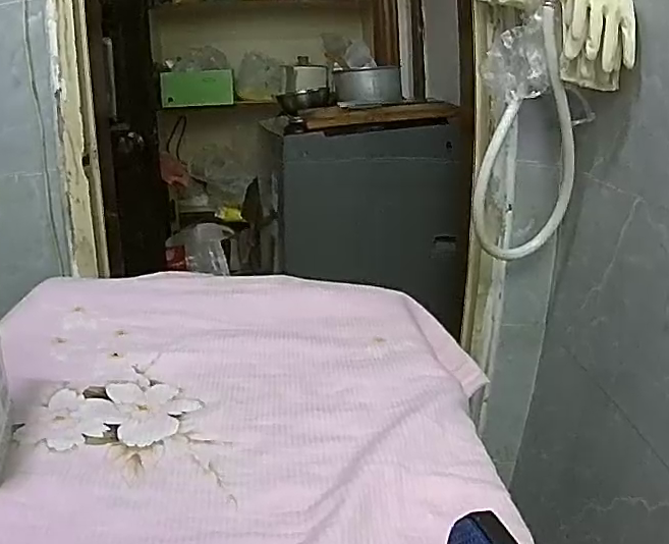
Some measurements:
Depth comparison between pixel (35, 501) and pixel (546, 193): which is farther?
Pixel (546, 193)

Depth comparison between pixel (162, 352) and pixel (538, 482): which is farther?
Pixel (538, 482)

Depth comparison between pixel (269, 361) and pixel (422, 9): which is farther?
Pixel (422, 9)

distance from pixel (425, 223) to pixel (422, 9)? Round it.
About 90cm

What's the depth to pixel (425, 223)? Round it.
About 146cm

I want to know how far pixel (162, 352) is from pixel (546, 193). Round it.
About 73cm

